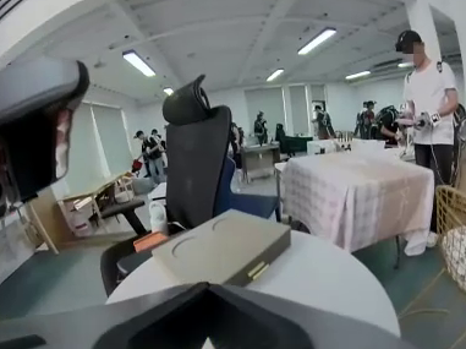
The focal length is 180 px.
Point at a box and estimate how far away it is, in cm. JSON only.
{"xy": [221, 246], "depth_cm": 35.0}
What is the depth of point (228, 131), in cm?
59.0
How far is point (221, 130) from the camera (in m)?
0.612
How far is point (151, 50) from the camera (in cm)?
267.6
